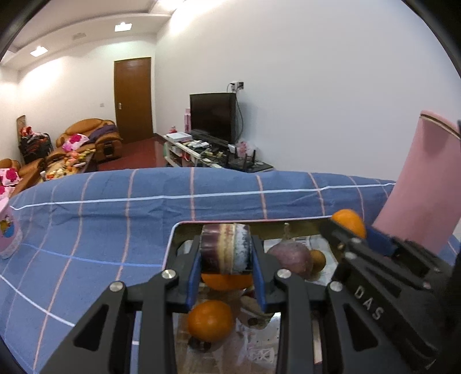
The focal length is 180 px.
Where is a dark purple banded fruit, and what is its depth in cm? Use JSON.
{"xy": [224, 255], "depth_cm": 9.6}
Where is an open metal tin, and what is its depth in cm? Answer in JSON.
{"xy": [173, 238], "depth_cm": 16.1}
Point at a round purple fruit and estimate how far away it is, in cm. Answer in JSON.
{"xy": [291, 257], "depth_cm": 14.1}
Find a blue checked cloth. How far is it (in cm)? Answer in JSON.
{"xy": [115, 207], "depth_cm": 20.9}
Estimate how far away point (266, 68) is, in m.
1.06
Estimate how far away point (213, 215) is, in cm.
21.6
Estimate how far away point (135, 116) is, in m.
3.48
